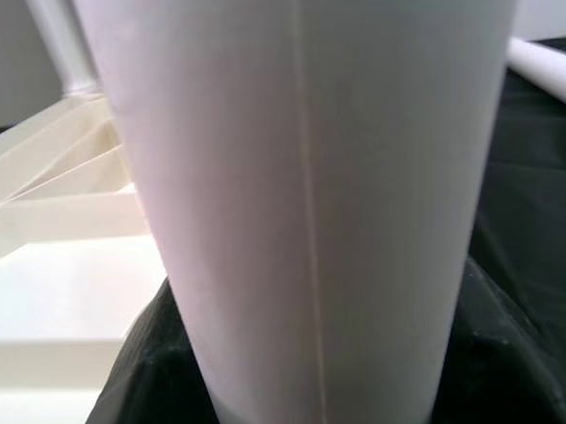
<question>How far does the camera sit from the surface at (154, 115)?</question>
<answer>roughly 2.0 inches</answer>
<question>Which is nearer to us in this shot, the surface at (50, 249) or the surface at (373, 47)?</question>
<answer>the surface at (373, 47)</answer>
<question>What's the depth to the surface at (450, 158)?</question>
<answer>roughly 2.0 inches</answer>
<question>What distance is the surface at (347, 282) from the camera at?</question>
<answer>roughly 2.3 inches</answer>
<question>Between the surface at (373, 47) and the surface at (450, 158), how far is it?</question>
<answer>roughly 0.7 inches</answer>
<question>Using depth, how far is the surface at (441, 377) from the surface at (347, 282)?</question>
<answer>roughly 0.9 inches</answer>
